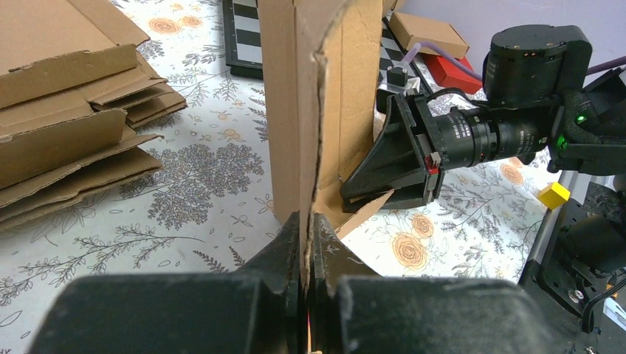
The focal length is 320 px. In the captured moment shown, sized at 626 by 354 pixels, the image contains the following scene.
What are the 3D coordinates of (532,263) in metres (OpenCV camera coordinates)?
(0.252, 0.097, 0.364)

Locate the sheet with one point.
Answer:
(310, 110)

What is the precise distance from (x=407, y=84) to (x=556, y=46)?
14.2 centimetres

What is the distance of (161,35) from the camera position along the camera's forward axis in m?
0.398

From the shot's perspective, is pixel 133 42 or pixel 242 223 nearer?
pixel 242 223

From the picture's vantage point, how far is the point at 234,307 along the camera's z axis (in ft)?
0.102

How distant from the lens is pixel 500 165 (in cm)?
47.4

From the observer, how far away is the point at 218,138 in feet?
1.076

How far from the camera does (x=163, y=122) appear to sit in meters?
0.317

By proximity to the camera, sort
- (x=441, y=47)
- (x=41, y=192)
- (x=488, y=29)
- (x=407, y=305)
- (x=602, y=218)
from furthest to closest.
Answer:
(x=488, y=29)
(x=441, y=47)
(x=602, y=218)
(x=41, y=192)
(x=407, y=305)

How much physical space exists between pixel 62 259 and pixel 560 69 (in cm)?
40.3

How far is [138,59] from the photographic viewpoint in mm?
331

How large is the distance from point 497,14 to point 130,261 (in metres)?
0.714

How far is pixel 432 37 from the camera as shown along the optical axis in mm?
556

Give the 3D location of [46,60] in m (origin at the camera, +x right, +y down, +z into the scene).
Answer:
(-0.206, -0.092, 0.241)

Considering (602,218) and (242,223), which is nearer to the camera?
(242,223)

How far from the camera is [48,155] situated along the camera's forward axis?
0.666 feet
